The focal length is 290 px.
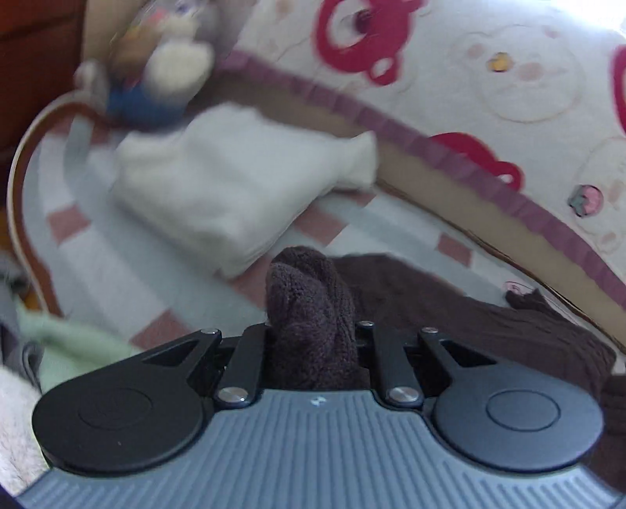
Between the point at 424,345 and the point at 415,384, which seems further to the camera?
the point at 424,345

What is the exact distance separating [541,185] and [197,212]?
516 millimetres

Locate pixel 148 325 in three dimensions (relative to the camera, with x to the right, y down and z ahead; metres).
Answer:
(-0.160, 0.072, 0.241)

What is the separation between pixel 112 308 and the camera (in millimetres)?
237

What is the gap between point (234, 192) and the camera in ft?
0.994

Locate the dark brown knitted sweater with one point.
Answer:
(450, 305)

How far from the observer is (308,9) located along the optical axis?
41.1 cm

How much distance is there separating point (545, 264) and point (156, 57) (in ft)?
2.596

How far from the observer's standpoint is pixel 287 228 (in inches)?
14.58

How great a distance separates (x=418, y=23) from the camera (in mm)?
354

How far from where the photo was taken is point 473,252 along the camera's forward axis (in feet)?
1.611

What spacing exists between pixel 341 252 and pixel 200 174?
0.693 ft

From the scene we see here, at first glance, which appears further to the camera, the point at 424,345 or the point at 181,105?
the point at 181,105

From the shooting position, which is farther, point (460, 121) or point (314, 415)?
point (460, 121)

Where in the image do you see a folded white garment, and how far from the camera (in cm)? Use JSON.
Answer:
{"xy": [219, 188], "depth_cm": 29.9}

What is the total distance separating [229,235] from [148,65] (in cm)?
36.8

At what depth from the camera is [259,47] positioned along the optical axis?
477 mm

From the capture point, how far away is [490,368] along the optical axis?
2.62 inches

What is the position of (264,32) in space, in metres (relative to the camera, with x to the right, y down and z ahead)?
(-0.102, -0.434, 0.460)
